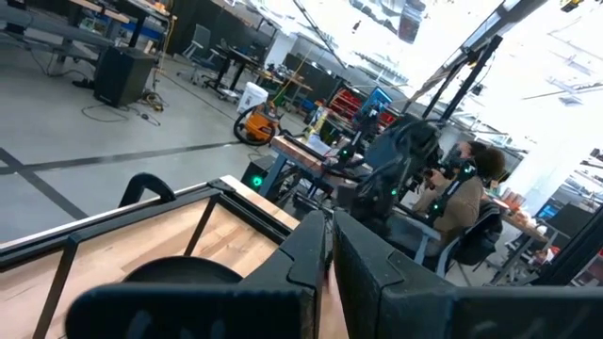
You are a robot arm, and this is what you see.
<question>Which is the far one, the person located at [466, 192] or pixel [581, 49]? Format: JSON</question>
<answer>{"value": "pixel [581, 49]"}</answer>
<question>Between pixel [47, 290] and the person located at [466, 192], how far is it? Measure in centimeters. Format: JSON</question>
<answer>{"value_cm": 178.6}</answer>
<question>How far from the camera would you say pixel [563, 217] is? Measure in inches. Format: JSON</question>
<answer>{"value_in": 129.1}</answer>
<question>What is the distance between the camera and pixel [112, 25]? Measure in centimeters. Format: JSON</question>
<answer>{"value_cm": 329.4}</answer>
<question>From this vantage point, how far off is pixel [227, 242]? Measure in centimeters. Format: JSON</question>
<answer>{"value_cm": 63.5}</answer>
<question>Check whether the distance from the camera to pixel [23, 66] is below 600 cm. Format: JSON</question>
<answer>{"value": true}</answer>
